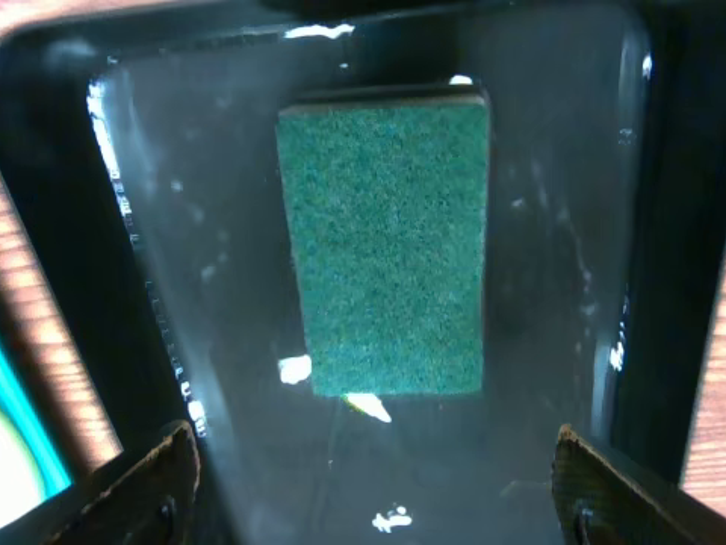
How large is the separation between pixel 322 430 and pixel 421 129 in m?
0.14

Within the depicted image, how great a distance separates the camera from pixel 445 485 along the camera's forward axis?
0.22 metres

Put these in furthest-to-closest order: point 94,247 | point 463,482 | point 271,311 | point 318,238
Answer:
point 463,482 → point 271,311 → point 94,247 → point 318,238

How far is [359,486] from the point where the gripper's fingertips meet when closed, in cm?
14.1

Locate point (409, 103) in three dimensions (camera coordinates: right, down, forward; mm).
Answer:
(12, -42, 122)

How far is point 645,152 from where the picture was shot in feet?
0.49

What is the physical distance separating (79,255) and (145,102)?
0.05m

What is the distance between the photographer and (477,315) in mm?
144

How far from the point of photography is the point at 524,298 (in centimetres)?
17.5

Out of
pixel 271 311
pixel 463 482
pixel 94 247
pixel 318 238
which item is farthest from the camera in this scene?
pixel 463 482

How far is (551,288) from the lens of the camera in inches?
6.80

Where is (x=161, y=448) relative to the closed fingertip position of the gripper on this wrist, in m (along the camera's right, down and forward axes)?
(-0.035, -0.005, -0.013)

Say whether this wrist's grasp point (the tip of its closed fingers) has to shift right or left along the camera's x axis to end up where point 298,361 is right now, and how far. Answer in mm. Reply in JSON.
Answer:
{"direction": "left", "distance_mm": 27}

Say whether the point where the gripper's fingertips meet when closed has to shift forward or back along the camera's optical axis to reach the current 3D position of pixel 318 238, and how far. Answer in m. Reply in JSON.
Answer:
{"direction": "forward", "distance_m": 0.043}

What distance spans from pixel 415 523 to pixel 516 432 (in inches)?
2.77

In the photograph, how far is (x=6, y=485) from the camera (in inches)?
9.34

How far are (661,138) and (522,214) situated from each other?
0.151ft

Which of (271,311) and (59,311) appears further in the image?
(271,311)

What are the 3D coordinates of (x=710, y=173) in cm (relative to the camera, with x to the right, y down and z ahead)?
(9.4, -2.7, 13.0)

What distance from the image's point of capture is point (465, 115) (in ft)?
0.40

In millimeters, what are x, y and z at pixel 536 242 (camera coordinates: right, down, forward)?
(59, -10, 166)

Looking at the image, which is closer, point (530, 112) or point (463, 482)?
point (530, 112)

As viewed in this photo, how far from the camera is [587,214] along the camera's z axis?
160mm

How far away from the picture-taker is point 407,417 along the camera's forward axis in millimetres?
202

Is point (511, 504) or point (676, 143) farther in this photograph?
point (511, 504)

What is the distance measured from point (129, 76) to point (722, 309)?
21.7cm

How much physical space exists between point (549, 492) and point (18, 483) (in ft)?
0.82
